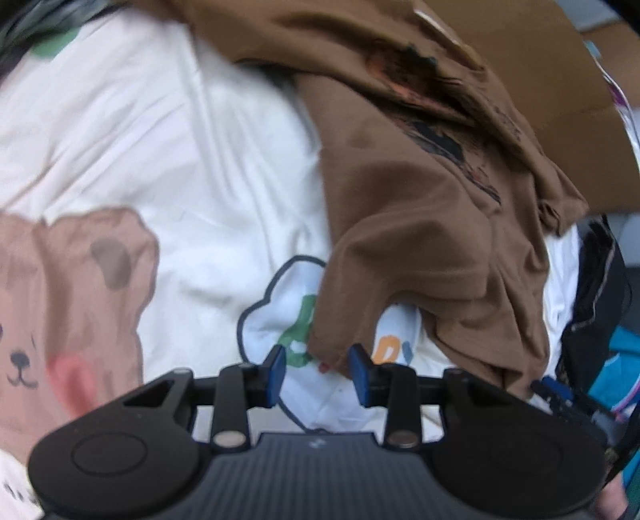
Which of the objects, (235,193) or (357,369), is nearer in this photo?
(357,369)

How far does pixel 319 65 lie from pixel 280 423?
236 millimetres

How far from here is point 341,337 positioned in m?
0.157

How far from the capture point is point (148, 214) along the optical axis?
0.502 feet

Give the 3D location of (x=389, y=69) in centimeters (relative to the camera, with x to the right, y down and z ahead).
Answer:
(6.3, -17.9, 20.4)

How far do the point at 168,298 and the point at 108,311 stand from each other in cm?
3.8

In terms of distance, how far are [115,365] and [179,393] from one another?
0.307 feet

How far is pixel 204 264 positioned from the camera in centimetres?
16.4

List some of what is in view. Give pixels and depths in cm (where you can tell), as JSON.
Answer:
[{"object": "white printed bed sheet", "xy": [159, 140], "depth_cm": 15.2}, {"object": "crumpled brown T-shirt", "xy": [420, 223]}]

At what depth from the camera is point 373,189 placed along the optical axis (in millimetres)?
178

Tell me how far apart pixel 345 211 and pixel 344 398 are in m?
0.115

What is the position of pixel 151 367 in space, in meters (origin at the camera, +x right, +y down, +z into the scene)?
(-0.093, 0.051, 0.145)

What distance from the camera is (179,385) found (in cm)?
8.4

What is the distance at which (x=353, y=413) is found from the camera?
0.173m

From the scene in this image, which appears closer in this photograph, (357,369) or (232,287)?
(357,369)

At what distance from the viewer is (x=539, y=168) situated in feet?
0.967

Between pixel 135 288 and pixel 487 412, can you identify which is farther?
pixel 135 288

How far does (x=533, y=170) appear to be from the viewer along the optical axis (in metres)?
0.291
